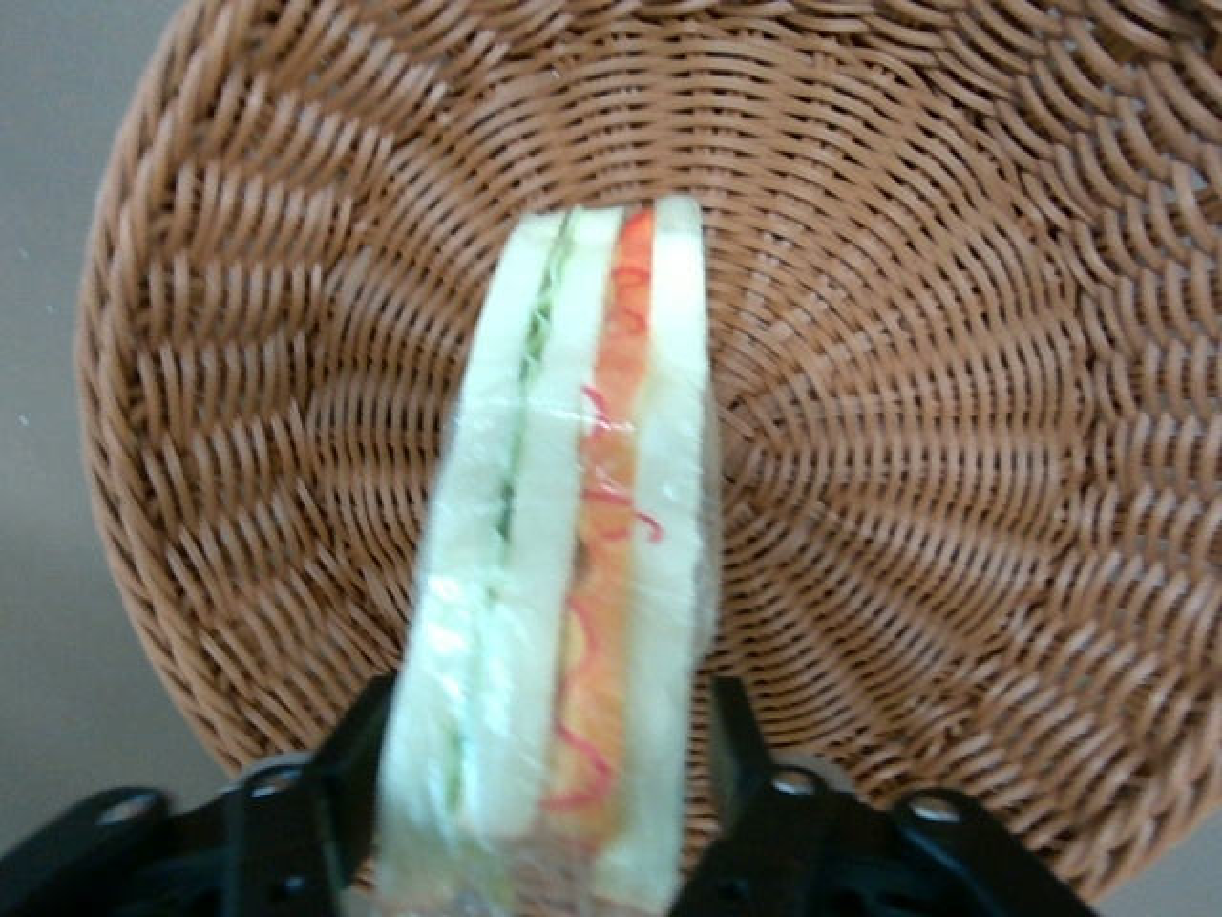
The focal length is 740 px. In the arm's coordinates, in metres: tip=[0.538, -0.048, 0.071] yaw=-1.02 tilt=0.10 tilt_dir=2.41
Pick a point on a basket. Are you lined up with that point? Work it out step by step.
Basket: at (917, 442)
Going straight down, the gripper lands at: (561, 705)
Error right in the image: about 0.089 m
Error up in the image: about 0.050 m
Image right, in the arm's axes = (cos(yaw), sin(yaw)) = (cos(-1.02), sin(-1.02)) = (0.523, -0.852)
Image up, in the arm's axes = (-sin(yaw), cos(yaw)) = (0.852, 0.523)
Move = error right * image right + error up * image up = 0.089 * (0.523, -0.852) + 0.050 * (0.852, 0.523) = (0.089, -0.050) m
New position = tip + move = (0.538, -0.048) + (0.089, -0.050) = (0.627, -0.098) m
Length of the move = sqrt(0.089^2 + (-0.050)^2) = 0.102 m
Lined up (within 0.02 m)? 0.102 >= 0.02, so no
